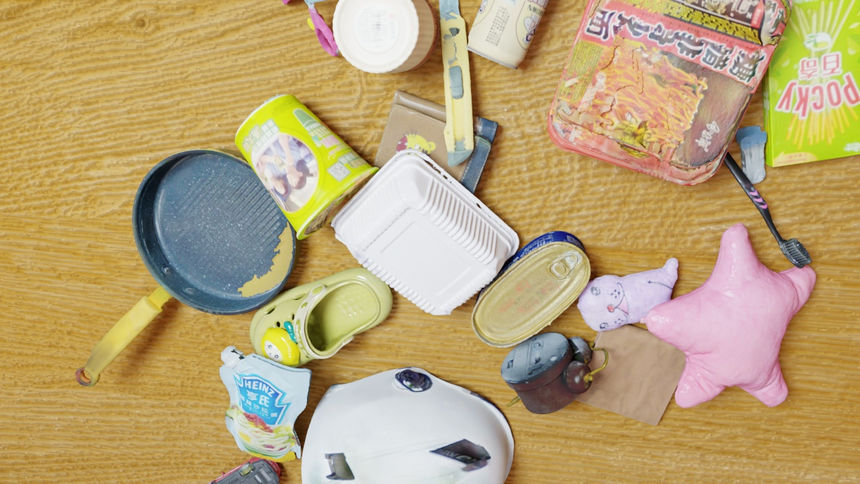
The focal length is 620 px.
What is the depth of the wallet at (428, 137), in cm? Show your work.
Endpoints: (385, 126), (488, 158)
Actual size ≈ 11.4 cm
Apparent size = √((488 − 385)² + (158 − 126)²) = 108 px
Distance from the camera = focal length × actual size ÷ apparent size = 620 × 11.4 ÷ 108 = 65.4 cm
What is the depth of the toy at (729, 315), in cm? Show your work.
Endpoints: (740, 223), (740, 388)
Actual size ≈ 16.7 cm
Apparent size = 388 − 223 = 165 px
Distance from the camera = focal length × actual size ÷ apparent size = 620 × 16.7 ÷ 165 = 62.8 cm
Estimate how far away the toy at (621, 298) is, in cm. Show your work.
Endpoints: (577, 305), (677, 280)
Actual size ≈ 11.1 cm
Apparent size = √((677 − 577)² + (305 − 280)²) = 103 px
Distance from the camera = focal length × actual size ÷ apparent size = 620 × 11.1 ÷ 103 = 66.8 cm
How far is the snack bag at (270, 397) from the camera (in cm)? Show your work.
Endpoints: (263, 357), (263, 458)
Actual size ≈ 12.3 cm
Apparent size = 458 − 357 = 101 px
Distance from the camera = focal length × actual size ÷ apparent size = 620 × 12.3 ÷ 101 = 75.5 cm
